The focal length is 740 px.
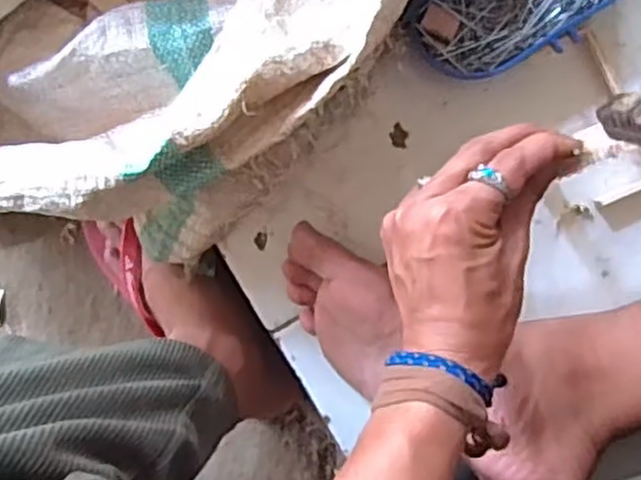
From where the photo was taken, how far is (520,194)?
1.272ft

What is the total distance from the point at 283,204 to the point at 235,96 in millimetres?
145

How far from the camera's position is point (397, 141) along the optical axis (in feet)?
1.735

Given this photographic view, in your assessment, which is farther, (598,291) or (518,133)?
(598,291)

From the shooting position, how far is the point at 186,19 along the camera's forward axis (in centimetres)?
44.9

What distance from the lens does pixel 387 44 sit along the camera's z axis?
493mm

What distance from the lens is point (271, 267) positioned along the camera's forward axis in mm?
550

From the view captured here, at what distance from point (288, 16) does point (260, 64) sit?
3.6 centimetres

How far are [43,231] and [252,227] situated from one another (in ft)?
0.806

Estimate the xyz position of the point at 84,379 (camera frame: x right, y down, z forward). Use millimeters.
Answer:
(-142, 81, 451)

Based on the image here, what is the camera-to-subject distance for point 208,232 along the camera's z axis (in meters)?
0.532

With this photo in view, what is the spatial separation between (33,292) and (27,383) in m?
0.293

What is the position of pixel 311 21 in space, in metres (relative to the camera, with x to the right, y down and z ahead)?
(-0.006, -0.127, 0.415)

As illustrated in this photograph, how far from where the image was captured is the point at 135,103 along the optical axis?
484mm

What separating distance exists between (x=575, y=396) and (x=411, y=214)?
0.181 meters

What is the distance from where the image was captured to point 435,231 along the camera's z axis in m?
0.374

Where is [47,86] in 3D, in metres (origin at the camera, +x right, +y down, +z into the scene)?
(-0.180, -0.101, 0.468)

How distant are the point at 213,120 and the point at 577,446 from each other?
0.295 meters

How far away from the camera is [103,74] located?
460 millimetres
